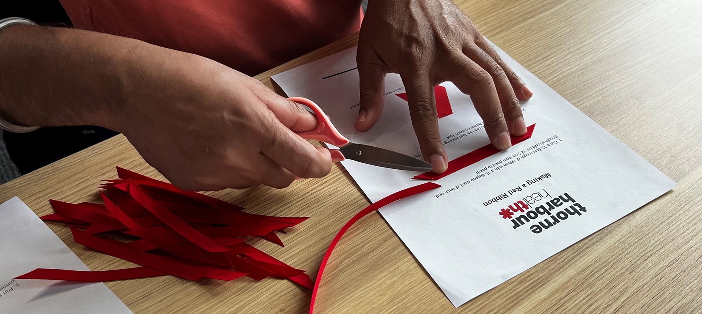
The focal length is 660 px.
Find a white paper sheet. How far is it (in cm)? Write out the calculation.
Position in the image: (492, 182)
Edge pixels: (273, 78), (638, 207)
Apparent size = √((638 - 273)² + (207 - 78)²) = 387 px
Actual size ≈ 32.8 cm
Distance from the camera = focal length · actual size / apparent size = 660 · 32.8 / 387 = 55.9 cm
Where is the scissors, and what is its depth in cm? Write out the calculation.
Position in the image: (352, 147)
Edge pixels: (287, 98), (431, 170)
Apparent size = √((431 - 287)² + (170 - 98)²) = 161 px
Actual size ≈ 13.7 cm
Distance from the camera = focal length · actual size / apparent size = 660 · 13.7 / 161 = 56.2 cm
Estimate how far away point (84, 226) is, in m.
0.537
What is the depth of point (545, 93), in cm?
64.3
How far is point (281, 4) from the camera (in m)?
0.700
